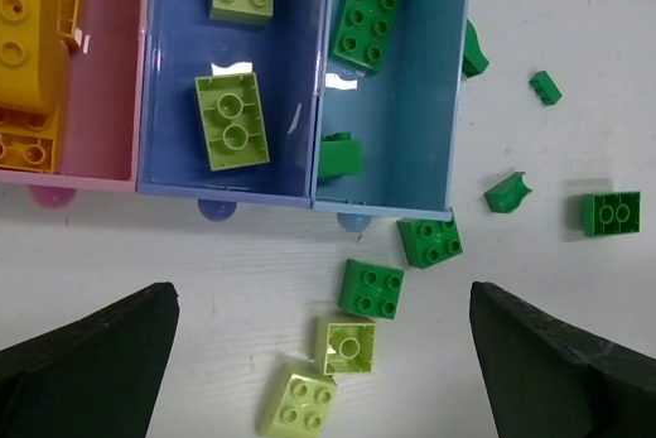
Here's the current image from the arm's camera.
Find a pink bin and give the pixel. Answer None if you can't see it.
(109, 81)
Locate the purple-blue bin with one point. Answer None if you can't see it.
(172, 56)
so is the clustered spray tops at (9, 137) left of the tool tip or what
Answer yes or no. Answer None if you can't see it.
None
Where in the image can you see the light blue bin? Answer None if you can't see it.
(418, 119)
